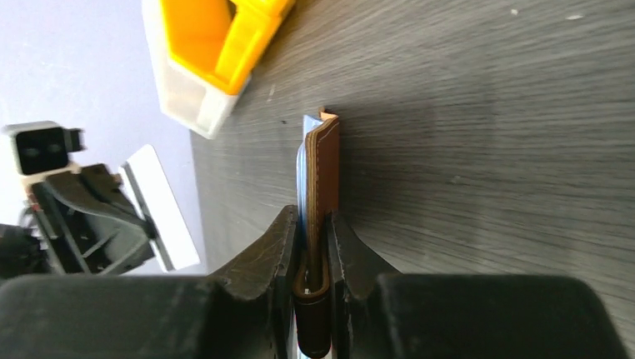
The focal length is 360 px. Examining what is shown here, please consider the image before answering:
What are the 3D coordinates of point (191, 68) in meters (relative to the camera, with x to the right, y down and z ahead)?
(-0.115, -0.101, 0.327)

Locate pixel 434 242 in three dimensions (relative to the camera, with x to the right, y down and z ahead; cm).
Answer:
(6.0, 3.3, 18.5)

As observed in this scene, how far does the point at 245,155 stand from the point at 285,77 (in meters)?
0.146

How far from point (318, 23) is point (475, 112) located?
142mm

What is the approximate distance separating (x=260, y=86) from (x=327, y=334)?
0.292m

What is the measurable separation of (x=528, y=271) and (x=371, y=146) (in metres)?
0.109

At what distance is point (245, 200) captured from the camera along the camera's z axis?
1.485ft

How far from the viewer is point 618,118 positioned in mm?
110

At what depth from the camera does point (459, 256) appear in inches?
6.76

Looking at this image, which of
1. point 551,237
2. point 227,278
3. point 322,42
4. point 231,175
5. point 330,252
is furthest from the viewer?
point 231,175

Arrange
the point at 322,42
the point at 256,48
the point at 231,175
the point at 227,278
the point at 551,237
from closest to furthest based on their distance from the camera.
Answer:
the point at 227,278, the point at 551,237, the point at 322,42, the point at 256,48, the point at 231,175

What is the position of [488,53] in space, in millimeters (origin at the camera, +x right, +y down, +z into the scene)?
(69, -51, 144)

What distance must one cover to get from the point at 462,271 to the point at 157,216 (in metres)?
0.203

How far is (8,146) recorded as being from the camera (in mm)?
312

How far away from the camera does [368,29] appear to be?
0.206 meters

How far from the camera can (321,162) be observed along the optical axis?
12.4 centimetres

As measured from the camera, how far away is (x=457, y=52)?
157 millimetres

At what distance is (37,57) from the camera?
637 millimetres

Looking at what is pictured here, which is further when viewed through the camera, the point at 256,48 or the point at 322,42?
the point at 256,48

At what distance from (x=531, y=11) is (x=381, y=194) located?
0.394 ft

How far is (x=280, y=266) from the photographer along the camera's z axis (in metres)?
0.087

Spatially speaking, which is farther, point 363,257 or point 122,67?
point 122,67

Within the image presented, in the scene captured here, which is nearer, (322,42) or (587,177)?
(587,177)
